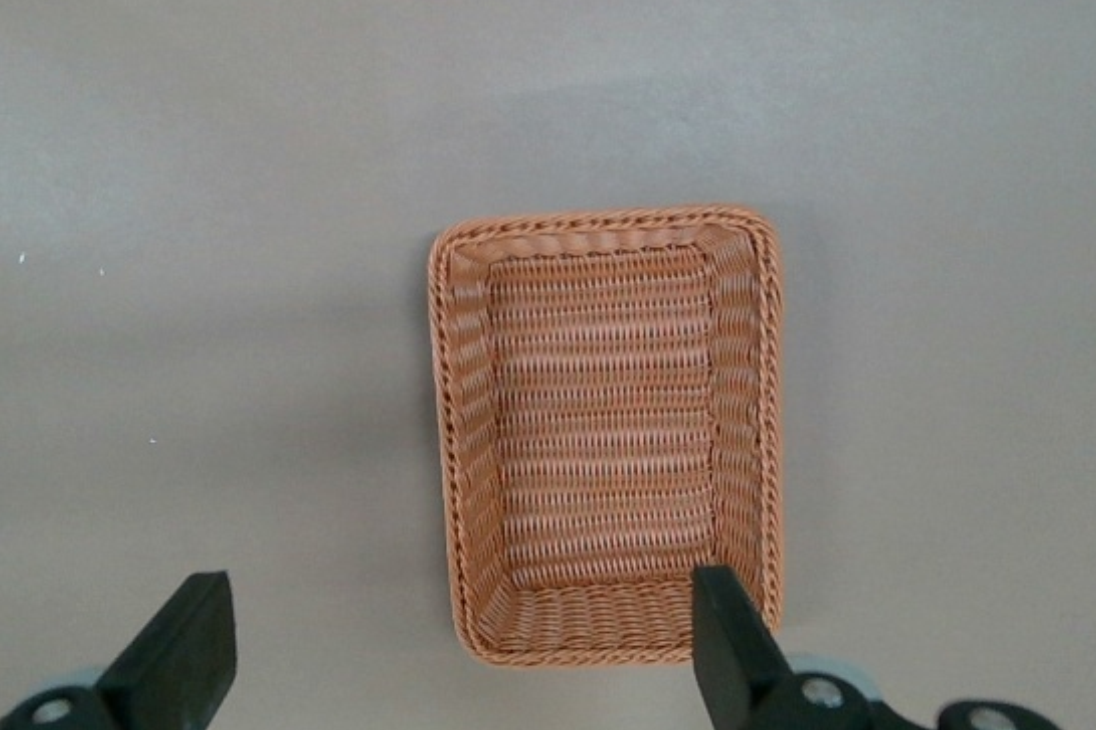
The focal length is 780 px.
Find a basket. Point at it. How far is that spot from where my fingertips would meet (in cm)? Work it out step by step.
Where the fingertips would meet: at (464, 582), depth ≈ 16.4 cm
Basket: at (606, 340), depth ≈ 60.7 cm
Ahead = object depth - fingertip depth = 60.7 - 16.4 = 44.3 cm
Right of the fingertips ≈ 8.1 cm
Down from the fingertips ≈ -2.7 cm
Distance = √(ahead² + right² + down²) = √(44.3² + 8.1² + (-2.7)²) = 45.1 cm
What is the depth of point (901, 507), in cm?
61.6
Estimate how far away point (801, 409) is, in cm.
60.9
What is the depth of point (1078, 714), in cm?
63.2
